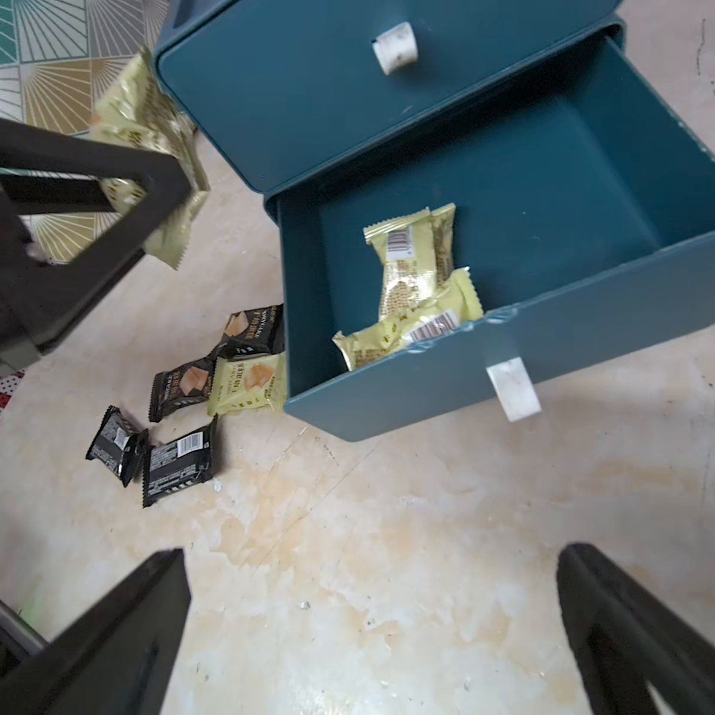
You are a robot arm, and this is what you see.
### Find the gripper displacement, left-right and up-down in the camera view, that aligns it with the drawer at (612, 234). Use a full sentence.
The horizontal and vertical correction to target the drawer at (612, 234) is 12.9 centimetres right and 4.5 centimetres up.

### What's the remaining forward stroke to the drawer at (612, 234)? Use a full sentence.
Moving straight along its axis, the tool tip reaches the level of the drawer at (612, 234) after 15.6 centimetres.

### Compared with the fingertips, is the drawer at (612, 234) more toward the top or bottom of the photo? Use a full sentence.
The drawer at (612, 234) is nearer the top of the photo than the fingertips.

